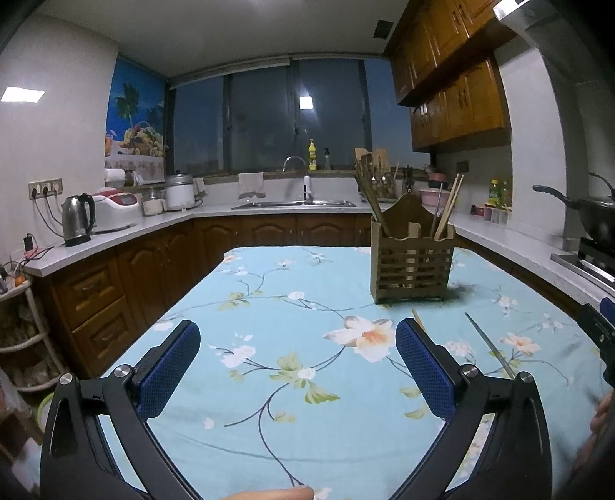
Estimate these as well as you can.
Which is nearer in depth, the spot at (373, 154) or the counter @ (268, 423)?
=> The counter @ (268, 423).
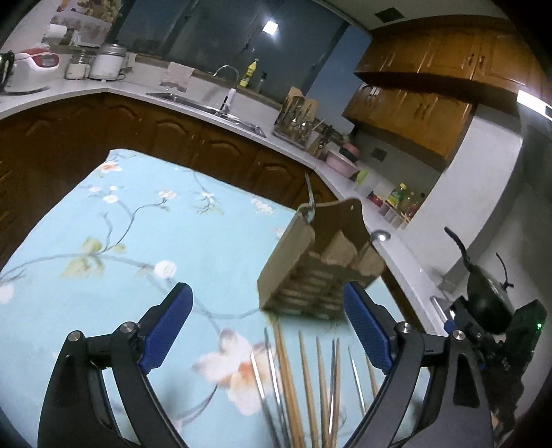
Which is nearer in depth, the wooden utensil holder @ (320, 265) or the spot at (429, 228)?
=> The wooden utensil holder @ (320, 265).
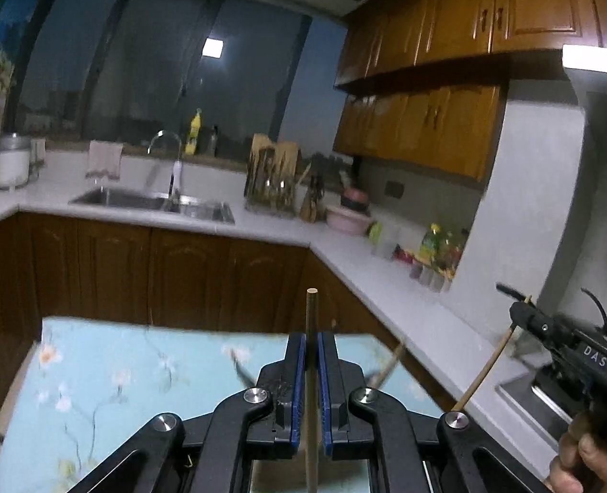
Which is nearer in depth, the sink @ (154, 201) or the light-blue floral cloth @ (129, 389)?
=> The light-blue floral cloth.
